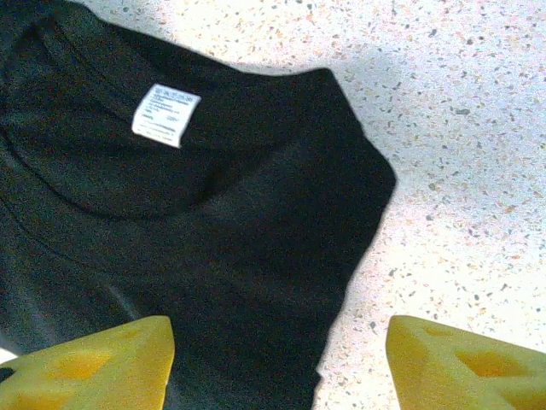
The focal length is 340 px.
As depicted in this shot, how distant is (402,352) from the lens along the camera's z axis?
0.083 metres

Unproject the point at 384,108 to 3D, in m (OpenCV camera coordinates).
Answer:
(0.061, -0.055, 0.185)

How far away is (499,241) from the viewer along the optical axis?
18.2 centimetres

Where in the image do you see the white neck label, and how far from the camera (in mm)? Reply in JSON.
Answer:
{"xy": [166, 115], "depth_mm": 172}

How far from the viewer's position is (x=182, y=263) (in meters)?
0.174

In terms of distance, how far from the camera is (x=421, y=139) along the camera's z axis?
0.184 m

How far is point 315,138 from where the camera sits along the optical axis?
0.175m

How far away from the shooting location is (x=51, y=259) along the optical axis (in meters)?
0.179

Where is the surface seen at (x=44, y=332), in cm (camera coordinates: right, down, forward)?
(-12.6, 6.8, 18.1)

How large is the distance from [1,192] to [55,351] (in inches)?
6.19

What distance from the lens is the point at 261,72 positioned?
19.0cm

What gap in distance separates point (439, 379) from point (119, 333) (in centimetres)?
7.1

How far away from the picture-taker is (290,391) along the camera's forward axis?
6.97 inches

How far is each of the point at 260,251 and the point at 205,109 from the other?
0.260 ft

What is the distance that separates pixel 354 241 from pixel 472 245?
0.213ft
